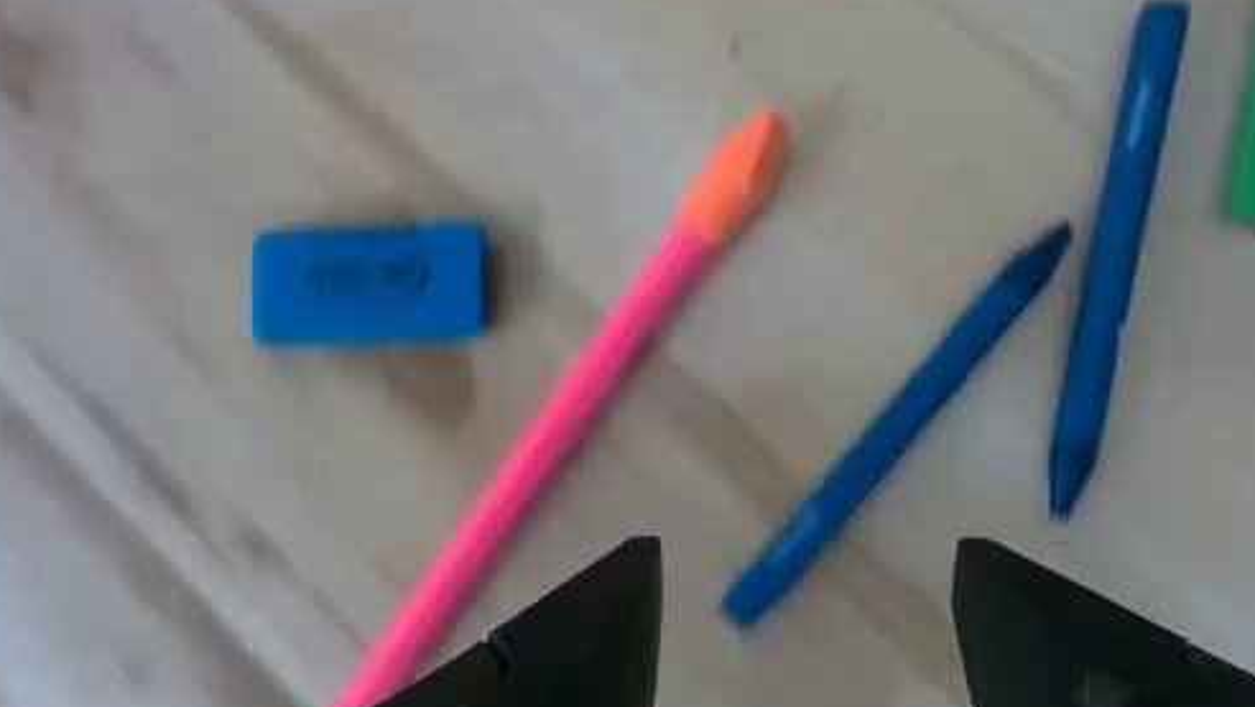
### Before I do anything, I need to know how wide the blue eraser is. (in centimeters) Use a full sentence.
The blue eraser is approximately 2.1 cm in width.

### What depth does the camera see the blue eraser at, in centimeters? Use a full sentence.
The camera sees the blue eraser at a depth of 15.7 cm.

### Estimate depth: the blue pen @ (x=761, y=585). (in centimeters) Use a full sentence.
As far as I can tell, the blue pen @ (x=761, y=585) is 14.8 cm from the camera.

